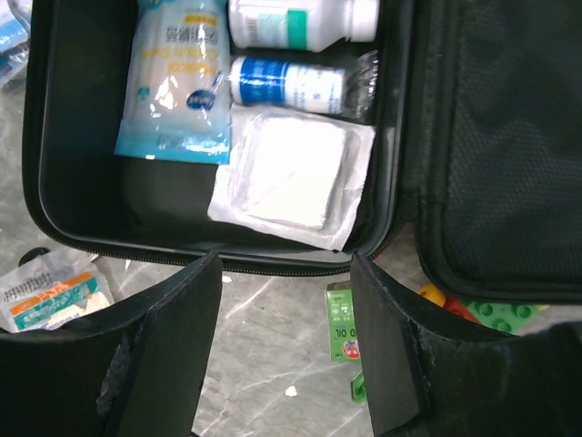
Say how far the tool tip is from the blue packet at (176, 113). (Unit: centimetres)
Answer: 18.3 centimetres
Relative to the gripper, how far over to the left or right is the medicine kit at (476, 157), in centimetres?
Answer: Right: 9.6 centimetres
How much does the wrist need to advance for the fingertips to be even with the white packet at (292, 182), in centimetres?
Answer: 10.5 centimetres
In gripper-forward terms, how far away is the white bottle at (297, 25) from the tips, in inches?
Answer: 6.7 inches
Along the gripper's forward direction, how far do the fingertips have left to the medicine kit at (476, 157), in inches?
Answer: 2.3 inches
